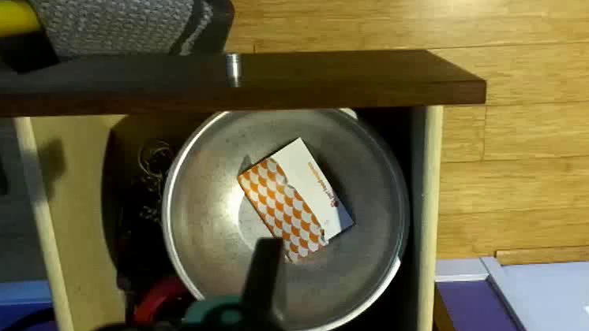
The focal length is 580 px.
Where in the image can you see the large metal bowl? Write unknown for anything that's not in the picture. (366, 182)
Camera distance of the point at (260, 42)? Reply in plain English. I'd estimate 1.364 m.
Give a pixel on a patterned card packet, and its distance along the optical axis in metres. Write unknown for anything that's not in the picture. (295, 198), 0.545 m
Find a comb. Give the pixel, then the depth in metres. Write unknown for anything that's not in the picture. unknown
